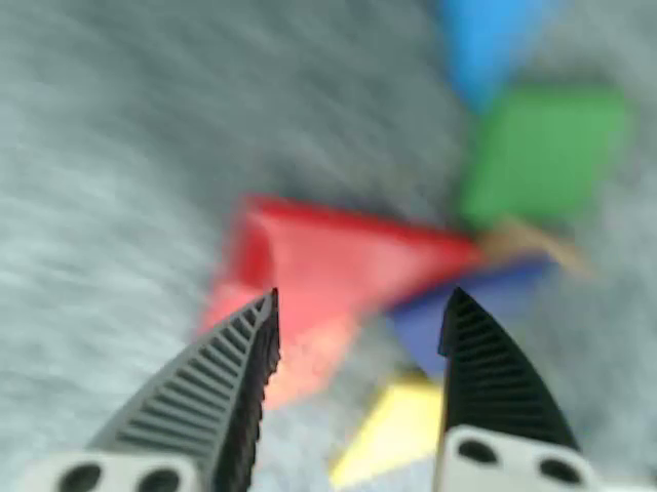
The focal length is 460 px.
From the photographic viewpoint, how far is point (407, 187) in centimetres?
12.8

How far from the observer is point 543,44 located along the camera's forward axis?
0.368ft

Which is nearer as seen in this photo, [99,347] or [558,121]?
[558,121]

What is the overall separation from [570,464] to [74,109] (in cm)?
12.1

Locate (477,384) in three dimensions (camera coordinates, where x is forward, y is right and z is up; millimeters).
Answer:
(91, 29, -27)

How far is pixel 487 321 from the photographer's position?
0.108 meters

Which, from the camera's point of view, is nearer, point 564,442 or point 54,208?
point 564,442

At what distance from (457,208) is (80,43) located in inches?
4.04

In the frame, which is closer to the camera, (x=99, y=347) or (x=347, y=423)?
(x=99, y=347)

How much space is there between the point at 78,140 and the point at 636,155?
150 mm

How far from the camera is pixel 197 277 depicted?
135 mm

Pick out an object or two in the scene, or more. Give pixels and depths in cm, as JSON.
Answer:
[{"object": "red triangle", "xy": [339, 256], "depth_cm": 13.2}, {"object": "light blue triangle", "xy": [488, 40], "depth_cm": 10.6}, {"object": "green square", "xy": [538, 154], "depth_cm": 12.8}]

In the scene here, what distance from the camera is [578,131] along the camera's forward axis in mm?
126

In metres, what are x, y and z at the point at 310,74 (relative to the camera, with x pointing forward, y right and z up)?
(0.109, -0.004, 0.041)

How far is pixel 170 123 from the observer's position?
11.1 cm

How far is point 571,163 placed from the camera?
13.1cm

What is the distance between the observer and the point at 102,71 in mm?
103

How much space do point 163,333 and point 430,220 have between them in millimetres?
89
